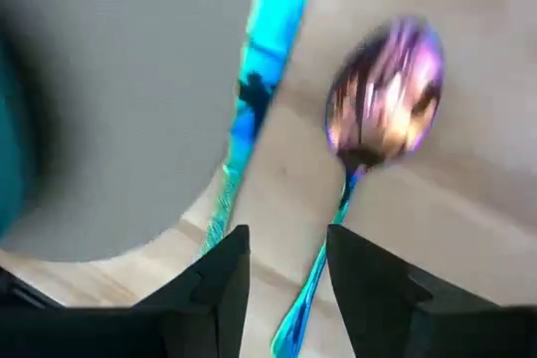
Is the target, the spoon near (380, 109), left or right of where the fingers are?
right

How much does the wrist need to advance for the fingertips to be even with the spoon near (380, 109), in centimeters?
approximately 4.6 centimeters

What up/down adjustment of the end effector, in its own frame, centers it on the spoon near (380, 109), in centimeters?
up by 3.6 centimeters

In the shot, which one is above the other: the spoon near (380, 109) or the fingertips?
the spoon near (380, 109)

